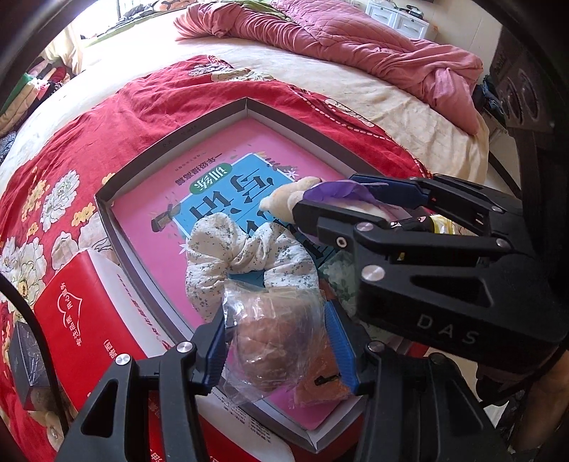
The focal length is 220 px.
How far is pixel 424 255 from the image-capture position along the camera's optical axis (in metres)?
0.068

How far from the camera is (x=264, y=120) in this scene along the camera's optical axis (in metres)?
0.248

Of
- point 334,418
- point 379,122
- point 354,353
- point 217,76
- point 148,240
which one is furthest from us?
point 217,76

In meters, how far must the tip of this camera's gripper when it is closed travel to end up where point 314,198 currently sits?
0.069

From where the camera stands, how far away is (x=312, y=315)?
115 millimetres

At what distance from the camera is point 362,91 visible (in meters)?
0.338

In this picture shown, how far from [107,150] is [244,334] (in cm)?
34.7

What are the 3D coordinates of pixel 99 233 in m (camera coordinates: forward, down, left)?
(0.177, -0.017, 0.202)

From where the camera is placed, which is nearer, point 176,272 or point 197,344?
point 197,344

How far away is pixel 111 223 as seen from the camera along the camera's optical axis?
16.8 cm

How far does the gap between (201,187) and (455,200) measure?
217 millimetres

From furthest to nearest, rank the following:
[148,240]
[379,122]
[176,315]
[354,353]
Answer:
[379,122], [148,240], [176,315], [354,353]

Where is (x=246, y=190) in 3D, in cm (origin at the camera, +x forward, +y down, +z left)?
(20.7, -5.7, 3.5)

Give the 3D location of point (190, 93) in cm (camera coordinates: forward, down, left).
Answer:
(26.7, -25.5, 15.2)

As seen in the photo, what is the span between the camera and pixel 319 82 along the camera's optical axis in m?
0.338

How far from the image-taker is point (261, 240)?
15.7cm

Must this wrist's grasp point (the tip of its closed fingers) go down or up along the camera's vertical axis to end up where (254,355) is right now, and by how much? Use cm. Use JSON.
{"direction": "down", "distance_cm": 1.8}

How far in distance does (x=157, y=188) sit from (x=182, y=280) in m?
0.109

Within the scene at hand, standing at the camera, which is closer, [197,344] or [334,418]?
[197,344]

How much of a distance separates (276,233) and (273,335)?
0.271 feet

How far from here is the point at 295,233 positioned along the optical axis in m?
0.167

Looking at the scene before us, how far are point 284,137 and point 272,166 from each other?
55 millimetres

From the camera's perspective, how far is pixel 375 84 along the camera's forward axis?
1.220 ft

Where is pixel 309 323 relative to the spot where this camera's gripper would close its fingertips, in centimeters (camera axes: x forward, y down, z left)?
(-1.8, 0.6, -1.5)

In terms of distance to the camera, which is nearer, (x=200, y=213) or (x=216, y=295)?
(x=216, y=295)

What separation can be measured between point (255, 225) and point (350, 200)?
8.9 cm

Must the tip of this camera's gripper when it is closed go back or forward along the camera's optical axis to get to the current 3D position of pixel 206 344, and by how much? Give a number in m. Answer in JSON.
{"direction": "back", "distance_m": 0.051}
